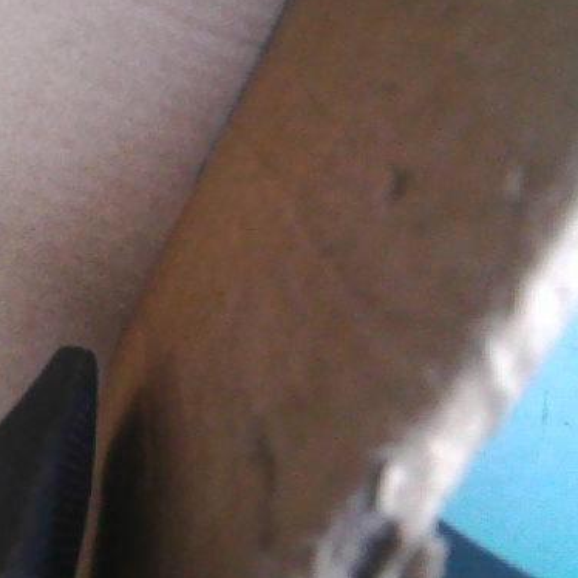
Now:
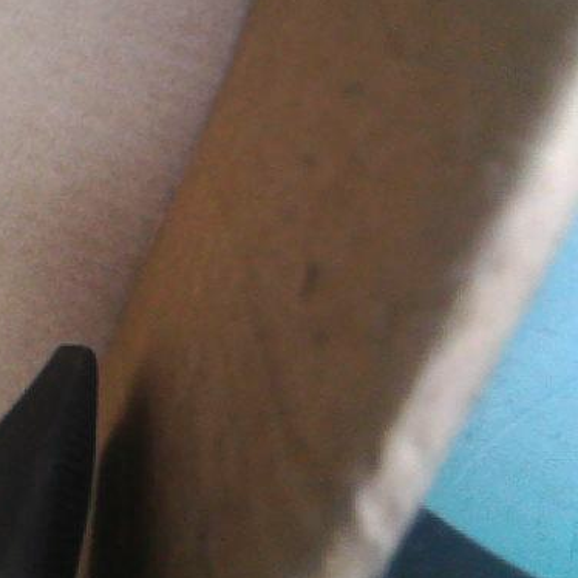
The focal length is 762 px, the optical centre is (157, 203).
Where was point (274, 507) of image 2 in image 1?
on the gripper
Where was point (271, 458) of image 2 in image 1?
on the gripper
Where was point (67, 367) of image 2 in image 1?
on the gripper
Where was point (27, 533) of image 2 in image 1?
on the gripper
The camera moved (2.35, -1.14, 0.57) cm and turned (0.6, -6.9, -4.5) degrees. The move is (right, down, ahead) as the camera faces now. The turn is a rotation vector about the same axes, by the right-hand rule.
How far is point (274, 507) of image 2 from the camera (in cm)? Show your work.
In image 1: it moves with the camera, so can't triangulate
Depth ≈ 5.8 cm
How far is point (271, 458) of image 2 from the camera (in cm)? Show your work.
In image 1: it moves with the camera, so can't triangulate
Depth ≈ 6.1 cm
